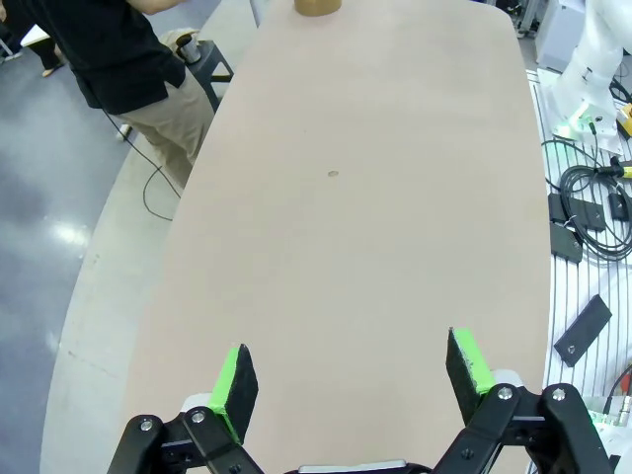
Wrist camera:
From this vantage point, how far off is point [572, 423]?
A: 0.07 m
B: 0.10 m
A: 0.07 m
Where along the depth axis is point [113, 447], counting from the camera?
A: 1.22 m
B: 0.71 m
A: 1.22 m
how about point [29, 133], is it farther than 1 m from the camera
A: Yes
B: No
A: Yes
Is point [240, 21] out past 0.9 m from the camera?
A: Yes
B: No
A: Yes
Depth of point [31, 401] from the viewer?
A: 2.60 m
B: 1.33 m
B: 1.33 m
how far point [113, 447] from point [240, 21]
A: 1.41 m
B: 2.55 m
B: 2.55 m
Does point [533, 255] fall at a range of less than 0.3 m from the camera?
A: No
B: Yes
A: No
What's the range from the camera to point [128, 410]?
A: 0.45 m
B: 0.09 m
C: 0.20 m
A: 0.45 m
